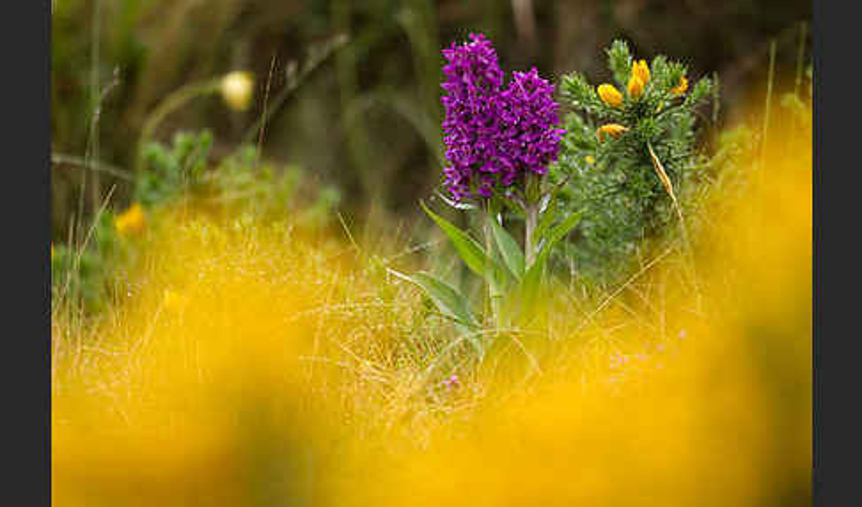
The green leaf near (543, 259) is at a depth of 704 millimeters.
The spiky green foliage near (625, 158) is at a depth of 800 millimeters.
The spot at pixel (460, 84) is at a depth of 704 millimeters.
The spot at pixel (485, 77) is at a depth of 708 millimeters.
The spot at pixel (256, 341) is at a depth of 625 millimeters.
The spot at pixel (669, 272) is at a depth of 781 millimeters.
